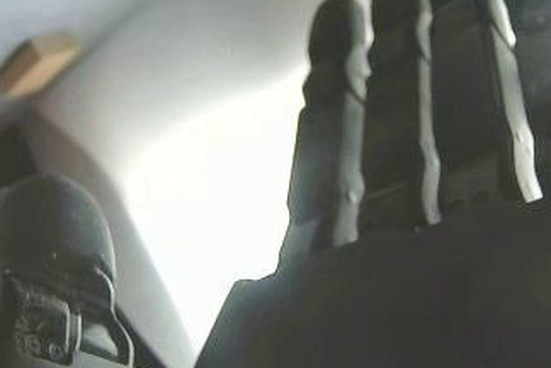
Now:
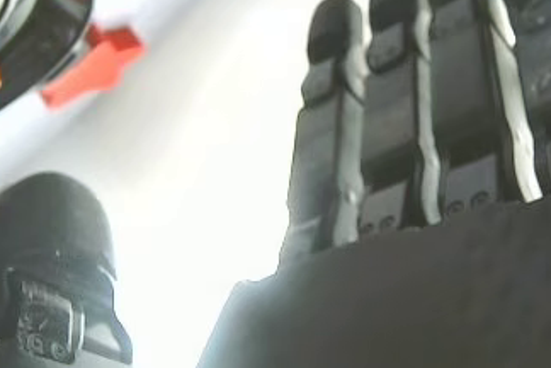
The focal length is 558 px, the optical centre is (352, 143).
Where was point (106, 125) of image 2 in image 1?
out of view
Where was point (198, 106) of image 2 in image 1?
out of view
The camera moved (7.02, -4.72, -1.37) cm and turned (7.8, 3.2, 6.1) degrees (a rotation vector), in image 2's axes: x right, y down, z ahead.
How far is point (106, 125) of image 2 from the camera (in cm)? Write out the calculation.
Match in image 1: out of view, so can't triangulate
Depth ≈ 39.0 cm
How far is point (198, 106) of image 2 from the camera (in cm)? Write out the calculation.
Match in image 1: out of view, so can't triangulate
Depth ≈ 36.9 cm
